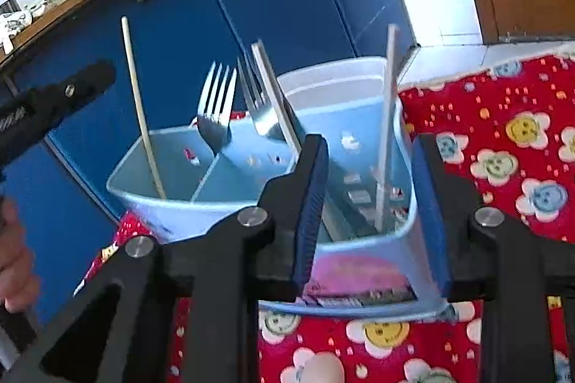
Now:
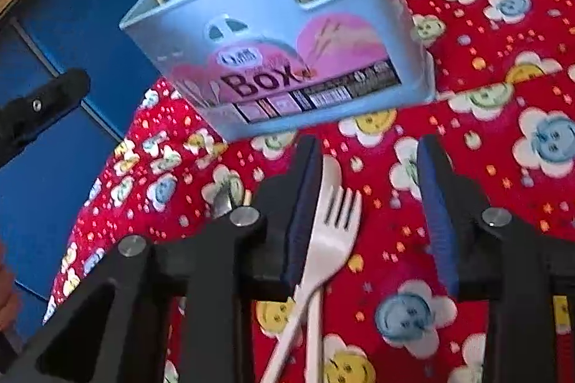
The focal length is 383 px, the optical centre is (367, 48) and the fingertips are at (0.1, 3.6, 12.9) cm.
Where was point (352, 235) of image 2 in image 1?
out of view
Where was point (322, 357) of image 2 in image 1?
out of view
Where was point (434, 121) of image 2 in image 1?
[449, 348]
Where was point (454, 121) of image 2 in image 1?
[470, 353]
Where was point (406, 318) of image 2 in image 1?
out of view
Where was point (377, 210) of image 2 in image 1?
out of view
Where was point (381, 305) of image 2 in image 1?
out of view
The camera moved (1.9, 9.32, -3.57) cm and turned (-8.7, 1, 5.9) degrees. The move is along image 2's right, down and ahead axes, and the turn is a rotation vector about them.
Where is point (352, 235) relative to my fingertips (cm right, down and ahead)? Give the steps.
In image 1: out of view, so can't triangulate
Estimated depth ≈ 19.1 cm
Right of the camera ≈ -0.8 cm
Down from the camera ≈ 10.2 cm
From the fingertips = (right, down, depth) - fingertips = (-0.8, 10.2, 19.1) - (0.1, 3.6, 12.9) = (-0.9, 6.6, 6.2) cm
Between the fingers? no
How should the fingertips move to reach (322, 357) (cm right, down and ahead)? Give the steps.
In image 1: out of view, so can't triangulate
Estimated depth ≈ 14.6 cm
Right of the camera ≈ -2.3 cm
Down from the camera ≈ 15.6 cm
From the fingertips = (right, down, depth) - fingertips = (-2.3, 15.6, 14.6) - (0.1, 3.6, 12.9) = (-2.4, 12.0, 1.7) cm
Between the fingers? no
